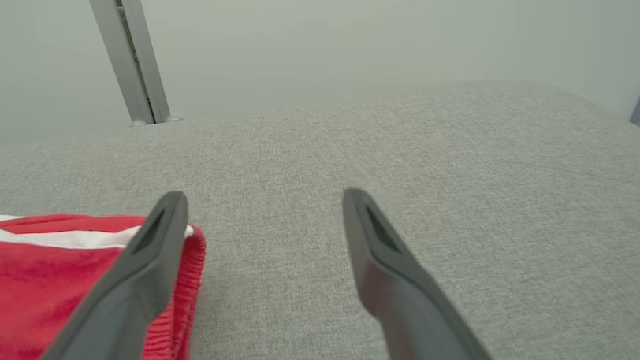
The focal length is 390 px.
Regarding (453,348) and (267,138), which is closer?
(453,348)

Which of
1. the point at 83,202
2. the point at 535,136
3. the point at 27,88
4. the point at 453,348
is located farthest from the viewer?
the point at 27,88

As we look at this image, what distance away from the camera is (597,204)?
279 millimetres

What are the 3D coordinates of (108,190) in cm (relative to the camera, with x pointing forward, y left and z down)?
(28.4, 16.6, 0.9)

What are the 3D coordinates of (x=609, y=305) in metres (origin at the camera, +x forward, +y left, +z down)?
(0.215, -0.141, 0.062)

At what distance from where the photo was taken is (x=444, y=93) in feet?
1.434

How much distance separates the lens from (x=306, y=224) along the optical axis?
0.838 ft

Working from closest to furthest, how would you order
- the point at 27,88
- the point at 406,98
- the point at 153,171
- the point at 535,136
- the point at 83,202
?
the point at 83,202 → the point at 153,171 → the point at 535,136 → the point at 406,98 → the point at 27,88

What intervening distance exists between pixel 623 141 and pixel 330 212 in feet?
0.837

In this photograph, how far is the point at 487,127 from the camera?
0.365m

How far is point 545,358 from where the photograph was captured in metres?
0.192

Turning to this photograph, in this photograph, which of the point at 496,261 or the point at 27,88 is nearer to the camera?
the point at 496,261

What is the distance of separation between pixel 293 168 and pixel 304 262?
0.318 feet

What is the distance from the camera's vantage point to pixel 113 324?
64 millimetres

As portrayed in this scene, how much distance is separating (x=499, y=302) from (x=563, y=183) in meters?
0.126

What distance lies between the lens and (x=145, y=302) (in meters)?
0.076

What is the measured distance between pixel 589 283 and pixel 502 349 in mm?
69

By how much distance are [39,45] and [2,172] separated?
15.06 inches

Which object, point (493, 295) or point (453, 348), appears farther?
point (493, 295)

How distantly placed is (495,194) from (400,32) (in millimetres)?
486

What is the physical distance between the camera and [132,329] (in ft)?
0.225

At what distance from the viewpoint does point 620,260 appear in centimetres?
24.0

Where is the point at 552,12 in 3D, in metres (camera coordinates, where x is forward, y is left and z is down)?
(0.727, -0.396, -0.289)
